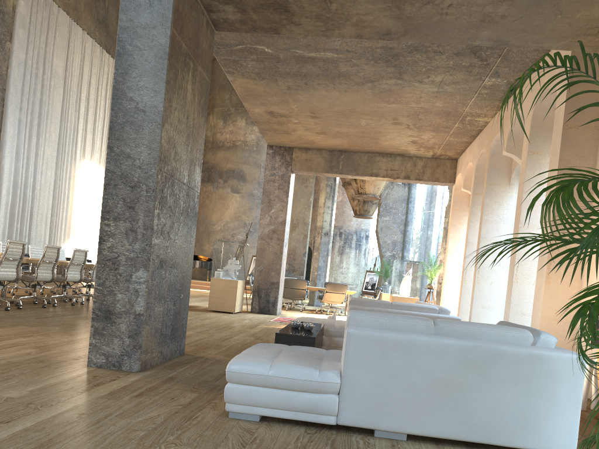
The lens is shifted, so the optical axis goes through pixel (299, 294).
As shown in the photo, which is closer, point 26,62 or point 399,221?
point 26,62

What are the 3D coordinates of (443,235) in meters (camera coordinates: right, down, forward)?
(4.41, -1.80, 15.73)

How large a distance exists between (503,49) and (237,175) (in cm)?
2026

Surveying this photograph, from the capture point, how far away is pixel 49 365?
13.3ft

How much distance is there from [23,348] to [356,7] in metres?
4.22

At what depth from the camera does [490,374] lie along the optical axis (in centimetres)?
292

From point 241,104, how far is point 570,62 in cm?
2531

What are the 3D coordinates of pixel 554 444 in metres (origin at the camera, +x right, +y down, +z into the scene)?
(1.44, 0.85, 2.90)

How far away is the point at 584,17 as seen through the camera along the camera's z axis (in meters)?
4.24

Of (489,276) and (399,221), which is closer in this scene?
(489,276)

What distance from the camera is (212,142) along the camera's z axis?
2591 cm

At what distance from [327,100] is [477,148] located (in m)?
3.02

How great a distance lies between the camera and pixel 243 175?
83.4 ft

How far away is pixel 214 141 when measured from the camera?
25.8m

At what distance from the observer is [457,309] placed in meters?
11.4

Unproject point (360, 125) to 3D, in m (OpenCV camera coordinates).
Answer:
(1.14, -3.15, 9.62)

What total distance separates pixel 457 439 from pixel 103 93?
2037cm

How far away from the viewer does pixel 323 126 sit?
9892 millimetres

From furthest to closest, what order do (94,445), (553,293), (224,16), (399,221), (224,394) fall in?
(399,221) > (553,293) > (224,16) > (224,394) > (94,445)

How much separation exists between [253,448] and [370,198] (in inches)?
567

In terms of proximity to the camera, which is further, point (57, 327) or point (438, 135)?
point (438, 135)

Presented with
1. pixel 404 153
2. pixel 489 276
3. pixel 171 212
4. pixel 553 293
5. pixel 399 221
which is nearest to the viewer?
pixel 171 212

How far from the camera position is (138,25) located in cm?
408
